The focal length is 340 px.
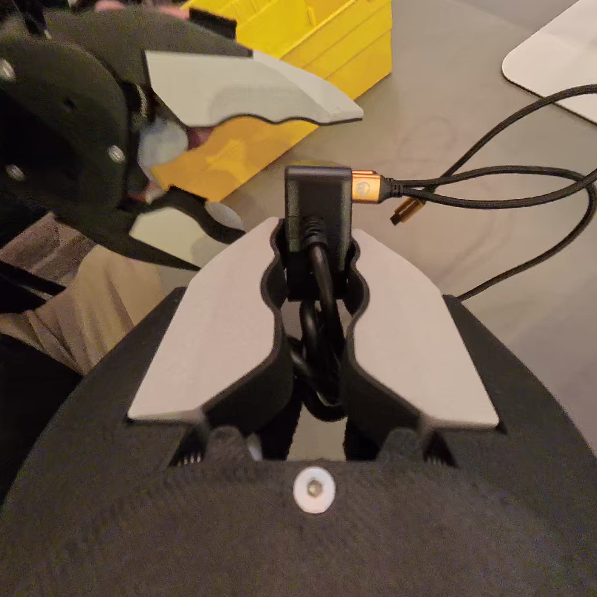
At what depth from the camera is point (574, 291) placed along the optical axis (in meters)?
0.230

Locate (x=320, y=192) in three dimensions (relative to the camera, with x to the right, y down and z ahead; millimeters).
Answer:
(7, -34, 102)

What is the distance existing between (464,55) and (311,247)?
0.379 meters

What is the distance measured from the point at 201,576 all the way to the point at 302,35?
57.3cm

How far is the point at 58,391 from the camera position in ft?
1.063

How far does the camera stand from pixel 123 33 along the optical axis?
0.118m

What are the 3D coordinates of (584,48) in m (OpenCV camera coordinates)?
(0.266, -0.233, 0.276)

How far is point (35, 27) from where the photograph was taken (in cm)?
11.9

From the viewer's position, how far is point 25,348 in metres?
0.361

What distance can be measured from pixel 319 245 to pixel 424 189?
86 mm

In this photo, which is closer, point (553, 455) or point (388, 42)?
point (553, 455)

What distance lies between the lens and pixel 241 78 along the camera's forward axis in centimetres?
13.0

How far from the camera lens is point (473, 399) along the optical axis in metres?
0.068

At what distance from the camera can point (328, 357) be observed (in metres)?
0.108

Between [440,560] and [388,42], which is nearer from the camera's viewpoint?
[440,560]

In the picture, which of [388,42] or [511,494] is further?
[388,42]

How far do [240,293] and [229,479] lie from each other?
4.7 centimetres

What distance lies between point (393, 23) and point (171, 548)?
0.524 meters

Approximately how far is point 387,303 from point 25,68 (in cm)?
15.2

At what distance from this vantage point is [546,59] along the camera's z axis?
286 millimetres

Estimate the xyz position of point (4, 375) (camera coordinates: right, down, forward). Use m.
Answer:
(-0.231, 0.056, 0.295)
